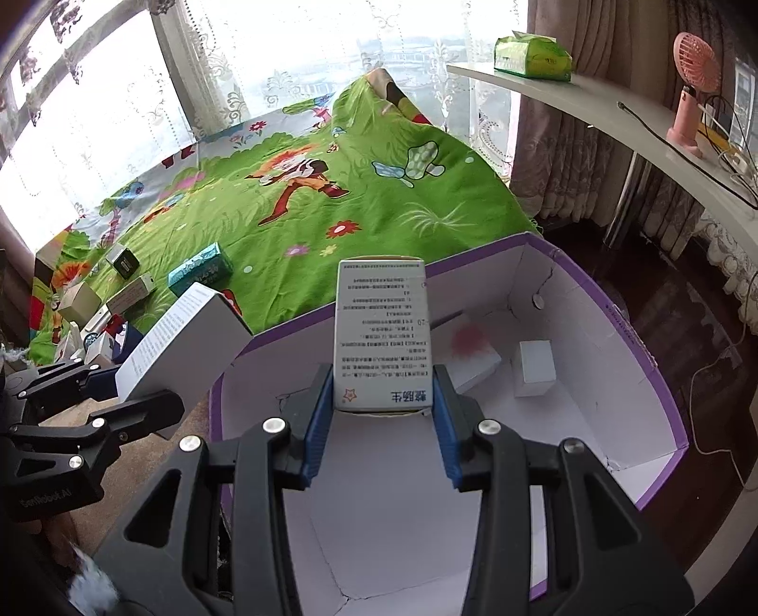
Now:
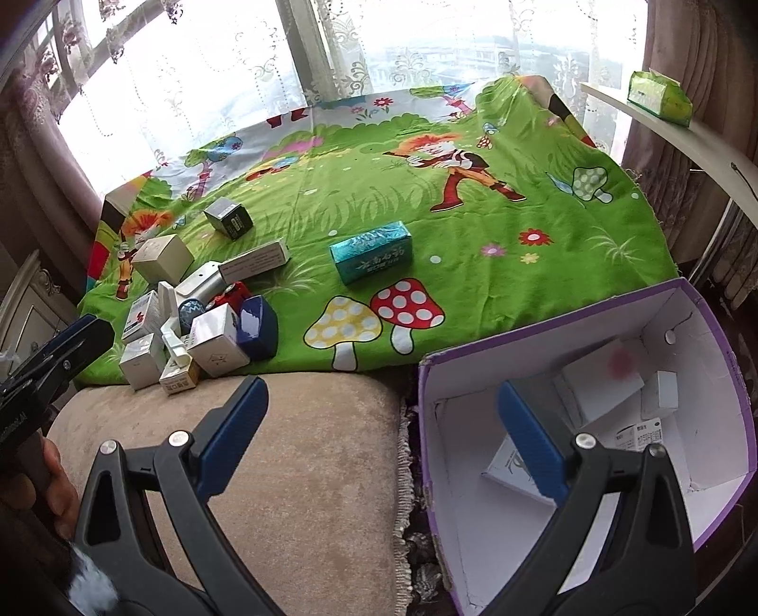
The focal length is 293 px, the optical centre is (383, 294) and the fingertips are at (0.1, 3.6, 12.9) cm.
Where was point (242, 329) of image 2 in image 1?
[115, 348]
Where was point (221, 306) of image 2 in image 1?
[102, 334]
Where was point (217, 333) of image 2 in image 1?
[97, 354]
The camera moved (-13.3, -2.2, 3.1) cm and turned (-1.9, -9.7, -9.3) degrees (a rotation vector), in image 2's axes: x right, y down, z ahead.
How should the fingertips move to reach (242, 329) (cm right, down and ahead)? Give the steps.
Same point in image 1: (115, 348)
Lens distortion: too large to triangulate
Estimated depth ≈ 21.9 cm
Right of the camera ≈ -11.6 cm
Down from the camera ≈ 2.8 cm
From the fingertips = (right, down, depth) - fingertips = (-11.6, 2.8, 21.9) - (0.1, 3.6, 12.9) = (-11.7, -0.8, 9.0) cm
Between the fingers? no
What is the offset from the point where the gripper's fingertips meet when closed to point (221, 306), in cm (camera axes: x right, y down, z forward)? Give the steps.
Same point in image 1: (102, 334)
Lens distortion: too large to triangulate
Estimated depth ≈ 22.3 cm
Right of the camera ≈ -14.0 cm
Down from the camera ≈ 1.0 cm
From the fingertips = (right, down, depth) - fingertips = (-14.0, 1.0, 22.3) - (0.1, 3.6, 12.9) = (-14.1, -2.6, 9.4) cm
Between the fingers? no
